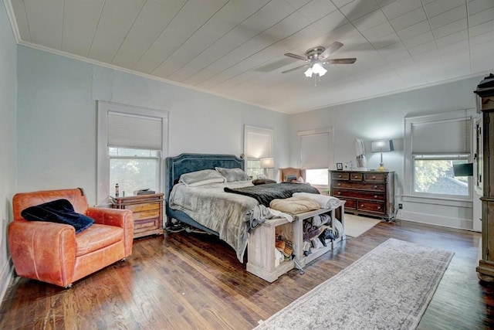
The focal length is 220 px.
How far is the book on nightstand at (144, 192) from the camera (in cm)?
365.6
